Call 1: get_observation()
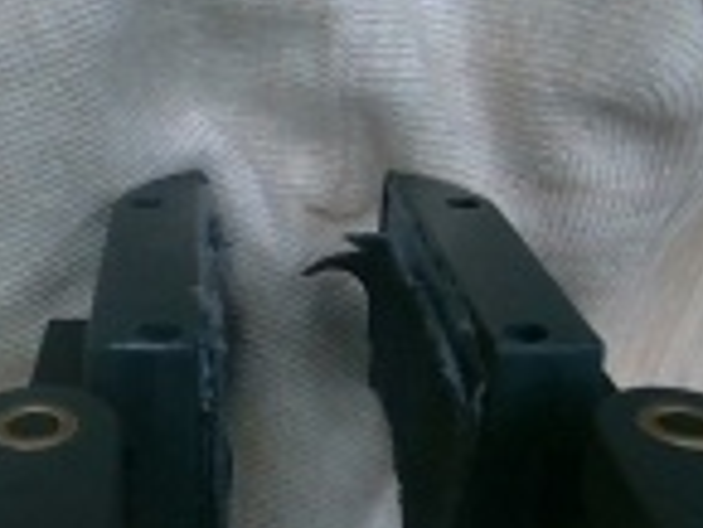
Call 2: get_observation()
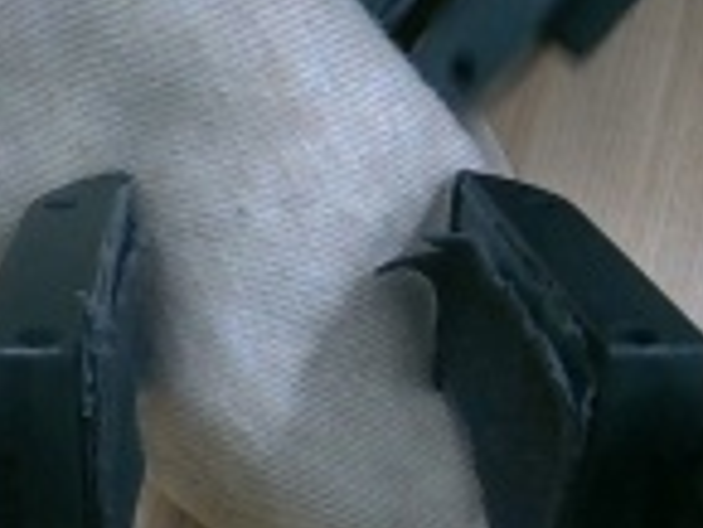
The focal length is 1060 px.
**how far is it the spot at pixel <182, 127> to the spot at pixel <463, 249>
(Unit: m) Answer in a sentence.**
It's about 0.027m.

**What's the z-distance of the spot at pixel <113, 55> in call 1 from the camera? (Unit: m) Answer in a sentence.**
The spot at pixel <113, 55> in call 1 sits about 0.100m away.

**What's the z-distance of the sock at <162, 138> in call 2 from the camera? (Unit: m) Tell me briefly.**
Looks like 0.093m.

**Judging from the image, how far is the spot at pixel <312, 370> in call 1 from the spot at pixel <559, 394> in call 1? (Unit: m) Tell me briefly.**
Approximately 0.034m.

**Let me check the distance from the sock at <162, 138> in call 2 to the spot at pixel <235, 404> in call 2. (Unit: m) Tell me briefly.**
0.025m

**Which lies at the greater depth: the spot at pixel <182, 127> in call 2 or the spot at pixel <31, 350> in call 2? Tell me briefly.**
Looks like the spot at pixel <182, 127> in call 2.

